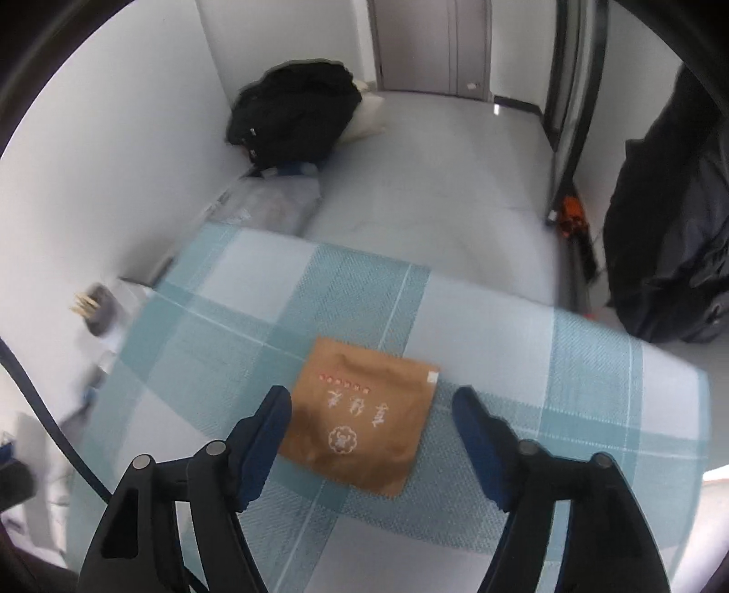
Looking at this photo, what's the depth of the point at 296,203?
754 millimeters.
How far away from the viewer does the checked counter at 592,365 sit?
111 millimeters.
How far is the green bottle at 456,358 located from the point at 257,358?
The camera can't see the green bottle from here.
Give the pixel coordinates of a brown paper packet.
365,415
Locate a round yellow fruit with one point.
I can't answer that: there isn't a round yellow fruit in the photo.
